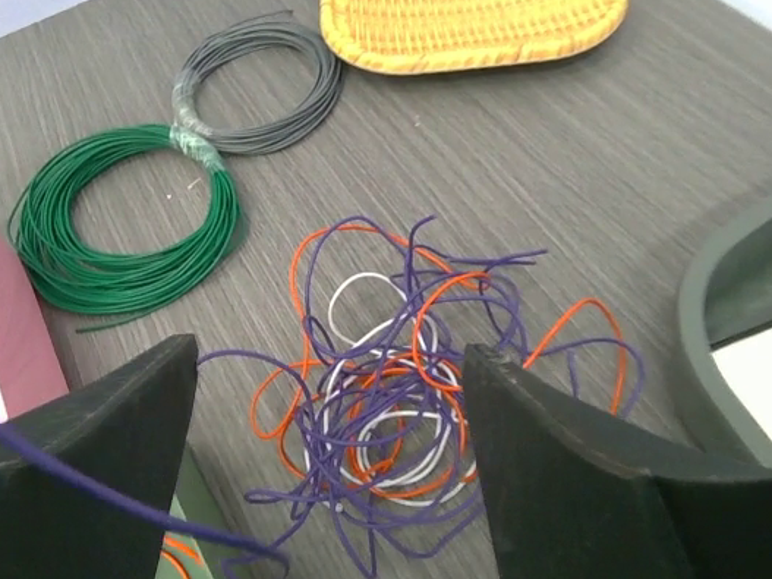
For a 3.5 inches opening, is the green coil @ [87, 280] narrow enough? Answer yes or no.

no

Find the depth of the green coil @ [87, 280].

approximately 32.4 centimetres

